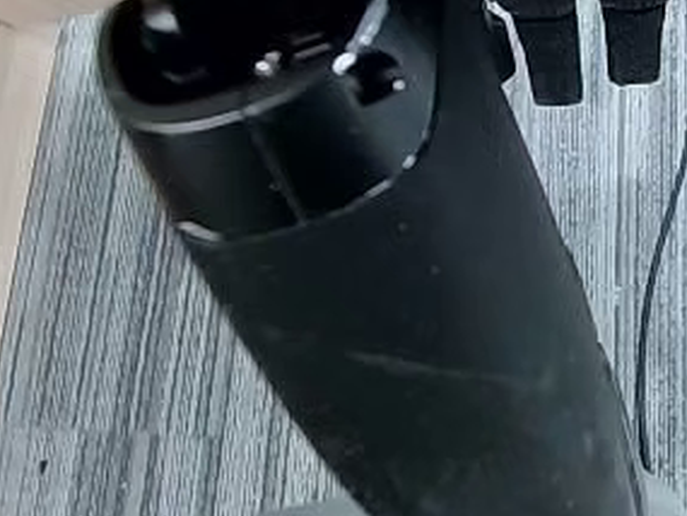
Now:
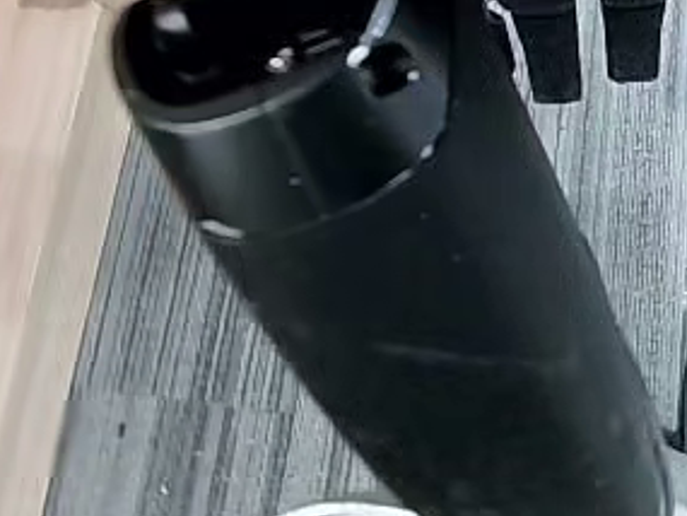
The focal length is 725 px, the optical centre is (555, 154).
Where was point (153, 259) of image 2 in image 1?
[66, 286]
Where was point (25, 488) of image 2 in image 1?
out of view
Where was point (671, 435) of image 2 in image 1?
hidden
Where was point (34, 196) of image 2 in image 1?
out of view
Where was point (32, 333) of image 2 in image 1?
out of view
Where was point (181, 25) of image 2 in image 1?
on the gripper
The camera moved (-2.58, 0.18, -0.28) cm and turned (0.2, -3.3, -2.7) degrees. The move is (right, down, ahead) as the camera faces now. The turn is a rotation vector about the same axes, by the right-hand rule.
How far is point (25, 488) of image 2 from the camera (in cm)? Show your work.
Same point in image 1: out of view, so can't triangulate
Depth ≈ 55.3 cm
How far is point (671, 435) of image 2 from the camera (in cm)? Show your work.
Same point in image 1: hidden, so can't triangulate
Depth ≈ 53.6 cm
